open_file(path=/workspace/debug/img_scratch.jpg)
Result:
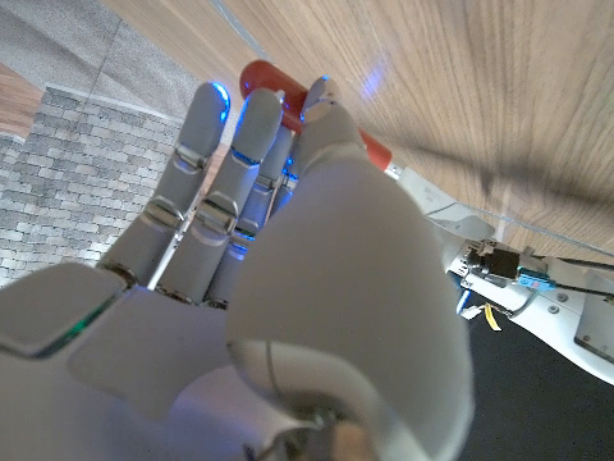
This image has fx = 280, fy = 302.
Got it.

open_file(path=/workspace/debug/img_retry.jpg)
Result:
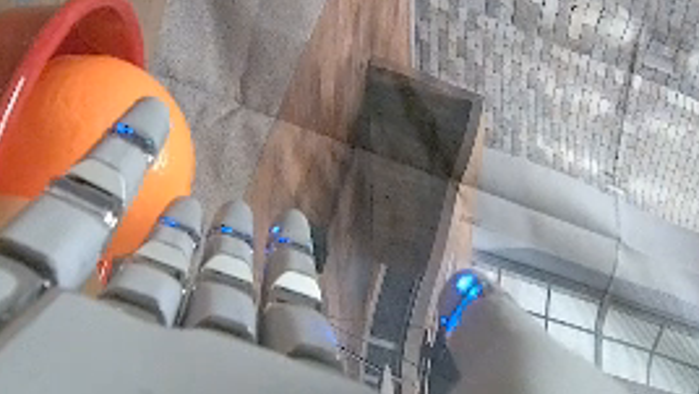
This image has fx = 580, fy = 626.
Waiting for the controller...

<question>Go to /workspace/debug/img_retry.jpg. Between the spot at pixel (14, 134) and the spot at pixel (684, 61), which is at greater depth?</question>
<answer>The spot at pixel (684, 61).</answer>
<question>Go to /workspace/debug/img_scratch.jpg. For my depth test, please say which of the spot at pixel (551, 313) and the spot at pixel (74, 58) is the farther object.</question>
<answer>The spot at pixel (74, 58).</answer>
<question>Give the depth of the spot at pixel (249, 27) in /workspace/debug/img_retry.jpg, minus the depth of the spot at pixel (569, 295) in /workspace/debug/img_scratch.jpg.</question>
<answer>24.6 cm.</answer>
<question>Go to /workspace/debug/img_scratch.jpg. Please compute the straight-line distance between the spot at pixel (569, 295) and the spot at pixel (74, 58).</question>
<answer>68.2 cm.</answer>
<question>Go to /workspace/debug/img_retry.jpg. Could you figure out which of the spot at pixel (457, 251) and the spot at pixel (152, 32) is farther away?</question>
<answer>The spot at pixel (457, 251).</answer>
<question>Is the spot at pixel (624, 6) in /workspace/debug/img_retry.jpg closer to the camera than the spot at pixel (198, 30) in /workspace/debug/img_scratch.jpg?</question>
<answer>No.</answer>
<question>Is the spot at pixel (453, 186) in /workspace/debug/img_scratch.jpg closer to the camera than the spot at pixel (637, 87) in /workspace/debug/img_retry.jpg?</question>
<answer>Yes.</answer>
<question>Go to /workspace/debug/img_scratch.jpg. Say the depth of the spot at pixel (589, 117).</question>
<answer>21.8 cm.</answer>
